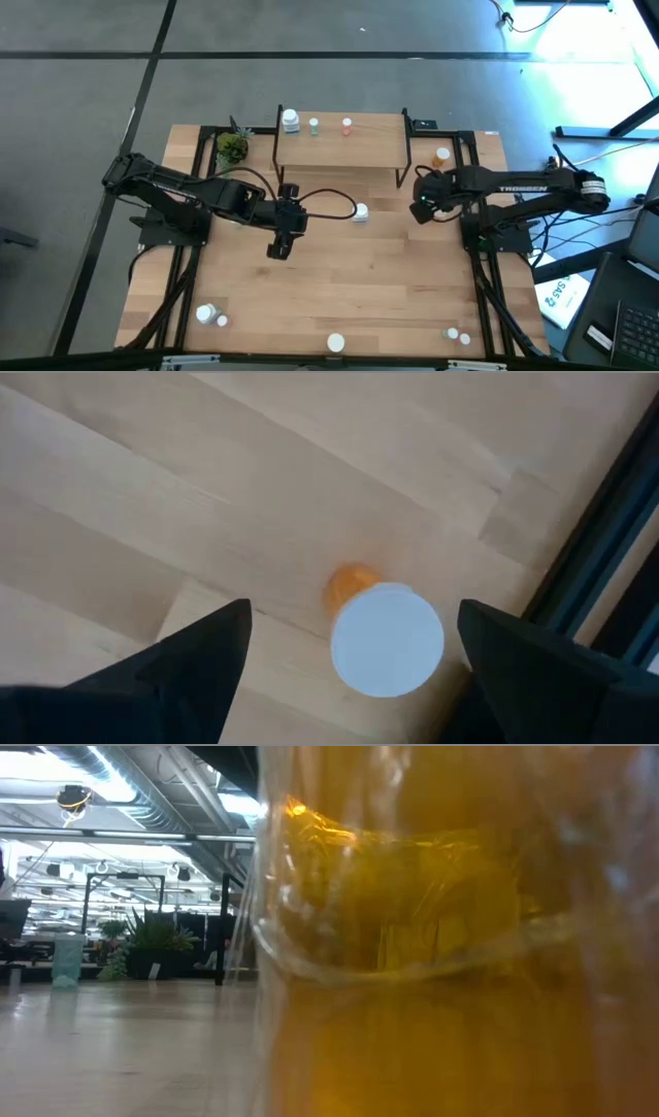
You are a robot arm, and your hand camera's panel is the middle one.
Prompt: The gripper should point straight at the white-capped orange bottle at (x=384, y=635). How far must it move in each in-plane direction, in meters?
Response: right by 0.012 metres, then down by 0.020 metres

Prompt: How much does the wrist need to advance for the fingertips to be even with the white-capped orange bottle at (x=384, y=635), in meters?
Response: 0.016 metres

